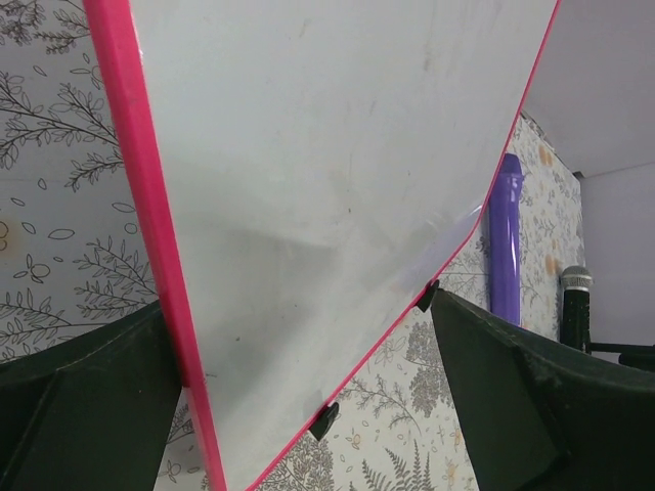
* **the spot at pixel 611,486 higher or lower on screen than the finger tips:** lower
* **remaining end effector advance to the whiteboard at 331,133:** 2.9 cm
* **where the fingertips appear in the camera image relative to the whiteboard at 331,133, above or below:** below
